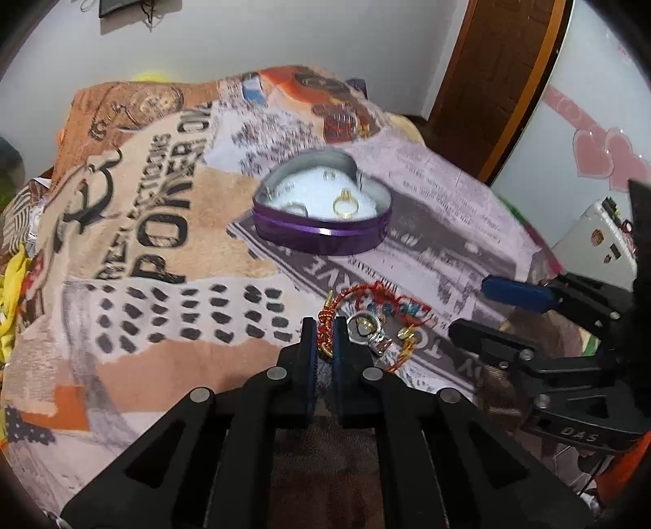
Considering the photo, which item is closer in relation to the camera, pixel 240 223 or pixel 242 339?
pixel 242 339

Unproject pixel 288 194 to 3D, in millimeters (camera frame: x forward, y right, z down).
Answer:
(185, -29, -52)

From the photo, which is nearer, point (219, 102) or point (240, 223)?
point (240, 223)

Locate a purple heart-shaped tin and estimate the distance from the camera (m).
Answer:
[322, 236], 0.165 m

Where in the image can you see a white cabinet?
[598, 240]

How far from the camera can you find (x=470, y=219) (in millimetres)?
224

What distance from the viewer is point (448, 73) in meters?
1.39

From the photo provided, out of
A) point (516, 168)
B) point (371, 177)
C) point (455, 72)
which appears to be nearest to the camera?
point (371, 177)

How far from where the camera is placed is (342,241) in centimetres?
16.8

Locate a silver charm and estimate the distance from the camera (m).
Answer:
[368,332], 0.144 m

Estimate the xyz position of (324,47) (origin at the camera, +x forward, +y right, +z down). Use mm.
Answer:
(1046, -11, -1237)

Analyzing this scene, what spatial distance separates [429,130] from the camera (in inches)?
73.01

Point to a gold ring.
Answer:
[345,204]

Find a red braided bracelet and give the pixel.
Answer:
(376, 299)

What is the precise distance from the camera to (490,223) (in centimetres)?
22.9

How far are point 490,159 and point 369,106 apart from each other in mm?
872

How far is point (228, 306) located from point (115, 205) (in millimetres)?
153

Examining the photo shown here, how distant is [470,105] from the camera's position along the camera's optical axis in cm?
138.4

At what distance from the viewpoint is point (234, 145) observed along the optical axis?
8.48 inches

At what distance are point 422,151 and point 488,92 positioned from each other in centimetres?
171.7

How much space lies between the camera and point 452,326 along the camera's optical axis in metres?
0.13

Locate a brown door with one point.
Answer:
[501,73]
